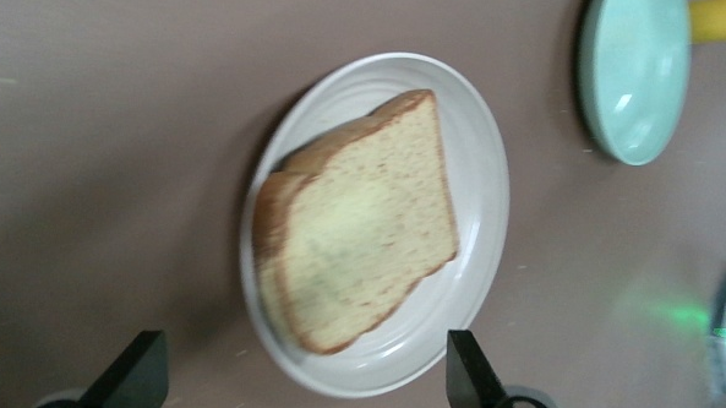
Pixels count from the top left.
the bread slice seen at (354, 222) distance from fingertips: 9.7 centimeters
